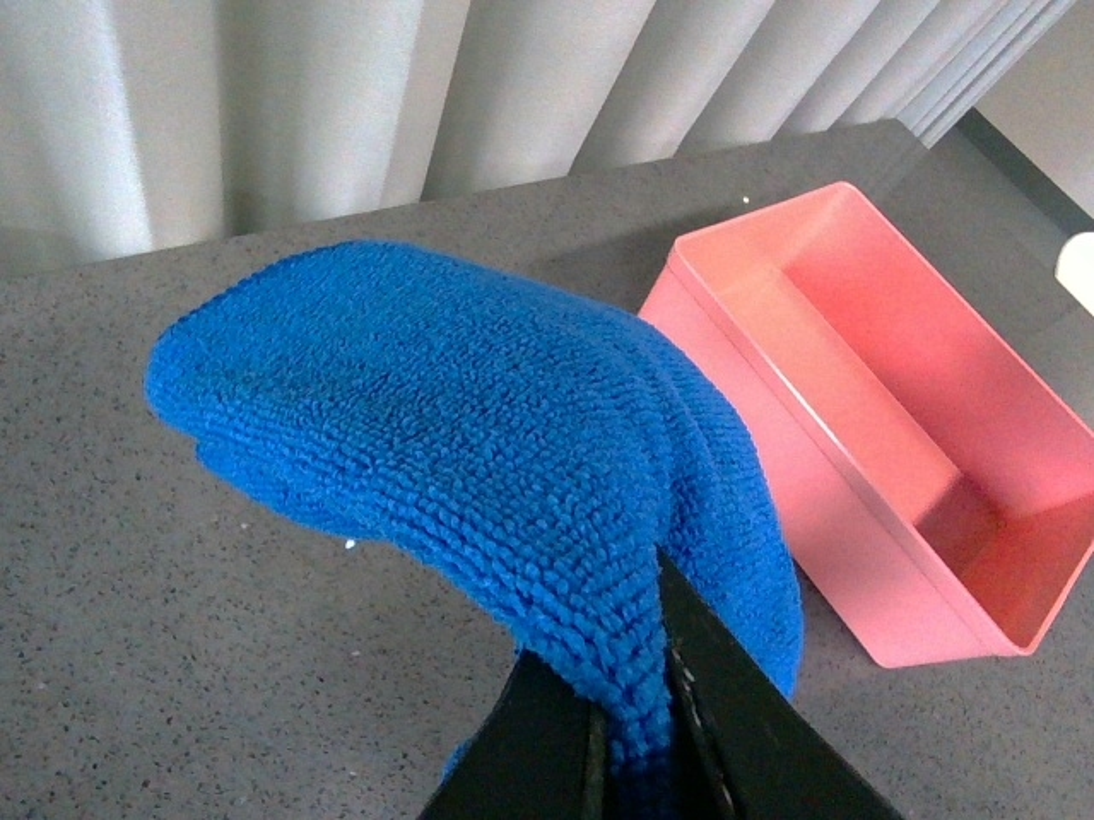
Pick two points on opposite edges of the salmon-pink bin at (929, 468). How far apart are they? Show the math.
True size: about 32.4 cm
Opposite edges: (727, 222), (1047, 627)
Size in the image = sqrt((1047 - 727)^2 + (627 - 222)^2) = 516 px
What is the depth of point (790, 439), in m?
0.42
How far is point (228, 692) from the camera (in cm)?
32.1
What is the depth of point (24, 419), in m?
0.36
